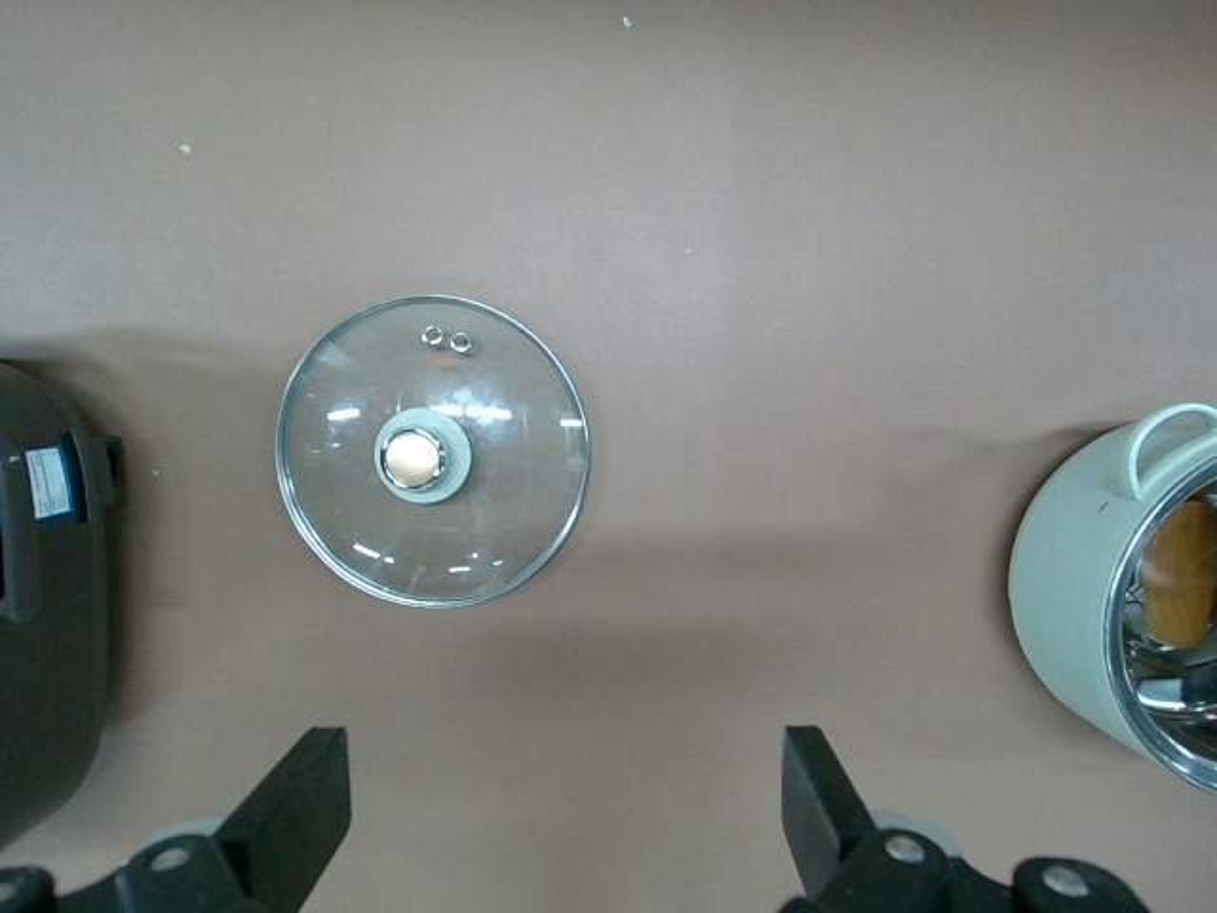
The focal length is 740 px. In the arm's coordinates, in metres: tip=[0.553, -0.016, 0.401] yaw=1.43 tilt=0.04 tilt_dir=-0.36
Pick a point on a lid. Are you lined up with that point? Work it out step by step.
Lid: at (432, 455)
Spot straight below the gripper: (606, 477)
Gap right in the picture ≈ -0.117 m
Gap up in the picture ≈ 0.026 m
Picture right, in the arm's axes = (cos(yaw), sin(yaw)) = (cos(1.43), sin(1.43)) = (0.140, 0.990)
Picture up, in the arm's axes = (-sin(yaw), cos(yaw)) = (-0.990, 0.140)
Move = gap right * picture right + gap up * picture up = -0.117 * (0.140, 0.990) + 0.026 * (-0.990, 0.140) = (-0.042, -0.112) m
New position = tip + move = (0.553, -0.016) + (-0.042, -0.112) = (0.511, -0.128) m
Length of the move = sqrt((-0.042)^2 + (-0.112)^2) = 0.120 m
Lined up (within 0.02 m)? 0.120 >= 0.02, so no
